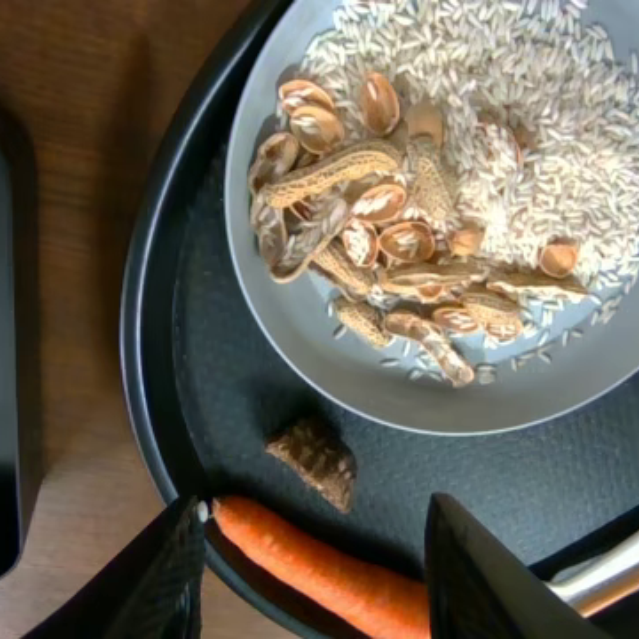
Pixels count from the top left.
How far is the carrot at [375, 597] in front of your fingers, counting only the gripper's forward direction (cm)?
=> 11.2 centimetres
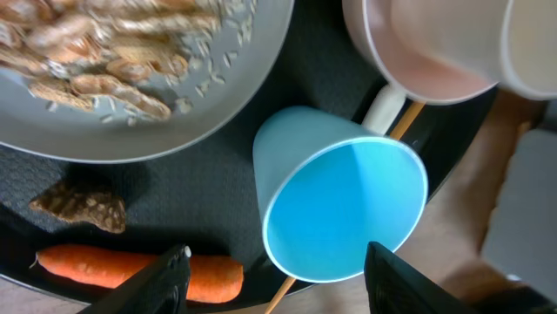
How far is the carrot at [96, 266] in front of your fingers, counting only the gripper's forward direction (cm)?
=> 5.9 centimetres
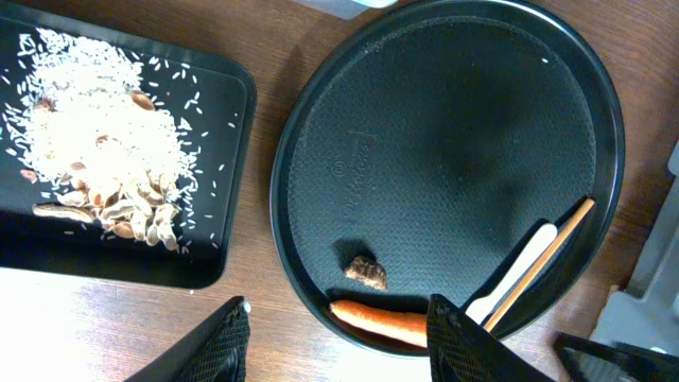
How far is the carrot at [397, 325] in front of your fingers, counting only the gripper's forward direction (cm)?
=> 18.2 centimetres
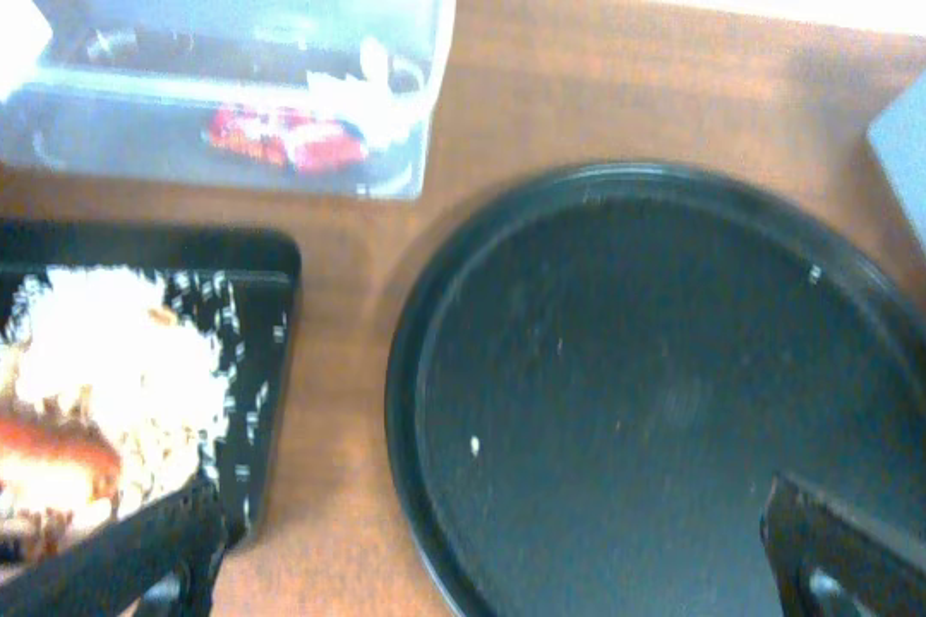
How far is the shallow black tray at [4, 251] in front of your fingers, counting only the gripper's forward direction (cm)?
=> 24.6 centimetres
